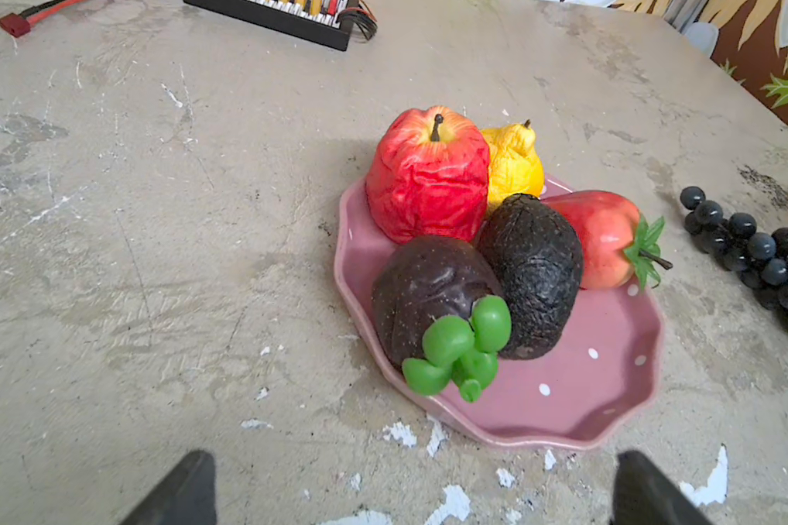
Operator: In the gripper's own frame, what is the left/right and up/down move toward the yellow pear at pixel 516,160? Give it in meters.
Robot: 0.062 meters right / 0.041 meters down.
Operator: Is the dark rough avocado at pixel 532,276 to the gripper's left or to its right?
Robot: Right.
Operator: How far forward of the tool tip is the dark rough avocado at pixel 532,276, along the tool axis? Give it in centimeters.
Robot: Approximately 14.3 centimeters.
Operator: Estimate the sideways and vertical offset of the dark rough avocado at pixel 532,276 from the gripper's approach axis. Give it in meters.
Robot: 0.057 meters right / 0.060 meters down.
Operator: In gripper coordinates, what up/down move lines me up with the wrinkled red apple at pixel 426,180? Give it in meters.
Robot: 0.027 meters down.
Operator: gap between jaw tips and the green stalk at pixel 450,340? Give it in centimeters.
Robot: Approximately 11.3 centimeters.
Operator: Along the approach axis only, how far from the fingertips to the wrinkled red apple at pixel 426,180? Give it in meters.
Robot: Approximately 0.173 meters.
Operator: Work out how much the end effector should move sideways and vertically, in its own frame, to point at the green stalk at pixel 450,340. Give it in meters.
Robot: 0.014 meters right / 0.056 meters down.
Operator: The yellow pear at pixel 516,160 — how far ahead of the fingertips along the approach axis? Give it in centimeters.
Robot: Approximately 22.7 centimeters.
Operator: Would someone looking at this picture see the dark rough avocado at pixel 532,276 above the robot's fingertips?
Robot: Yes.
